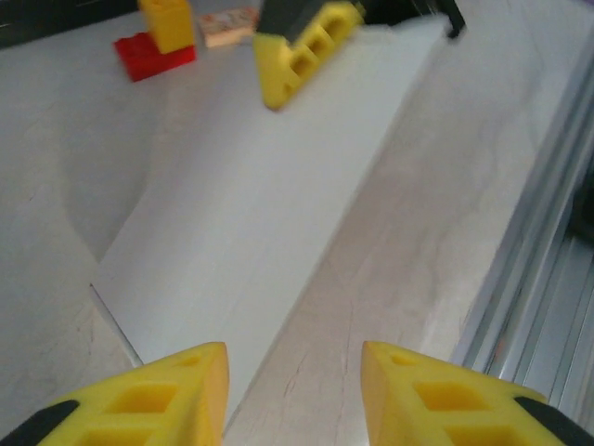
### If one sentence says the yellow brick at pixel (170,22) is not left of centre and another says the yellow brick at pixel (170,22) is not right of centre, which sentence is wrong, the first or the second?
the first

### From the camera's perspective, if the gripper moves sideways to knock the small wooden block at pixel (227,27) aside, is the gripper side closest to the small wooden block at pixel (227,27) its right or left?
left

### The yellow brick at pixel (170,22) lands on which side, left or right, if the image is flipped side-to-side?
right

